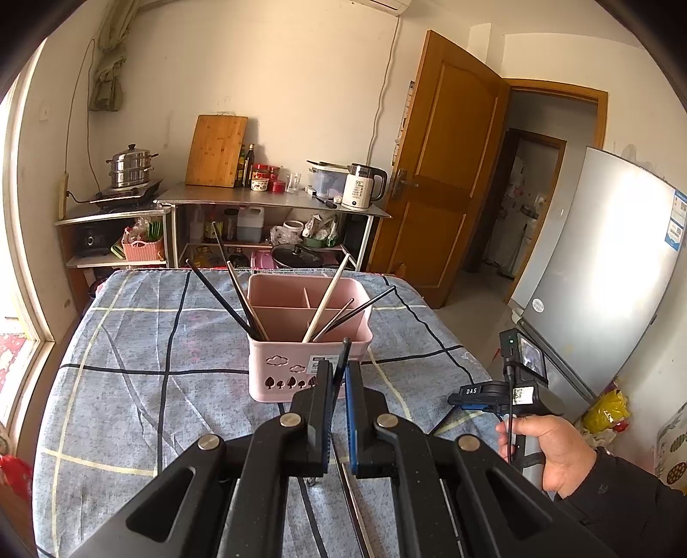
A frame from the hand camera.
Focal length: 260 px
Q1. Can you see whether the metal shelf at <274, 202> or the pink utensil caddy at <296, 365> is farther from the camera?
A: the metal shelf
B: the pink utensil caddy
A1. A

Q2. I want to know how far the wooden door at <442, 171> is from the camera.
A: 55.9 inches
B: 109.8 inches
A2. A

Q3. Range to the blue checked cloth at <149, 342>?
A: 1.3 inches
B: 13.6 inches
C: 6.2 inches
D: 2.9 inches
A3. B

